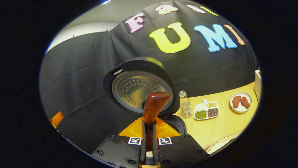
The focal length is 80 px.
depth of the wooden spoon seen at (154, 105)
A rough figure will do. -> approximately 94 mm
Does the white divided tray seen at (206, 110) appear closer to the camera than the surface at (151, 106) in this picture? Return a boolean. -> false
How far away does the surface at (157, 50) sit from the point where this was shot? A rough figure will do. -> approximately 637 mm
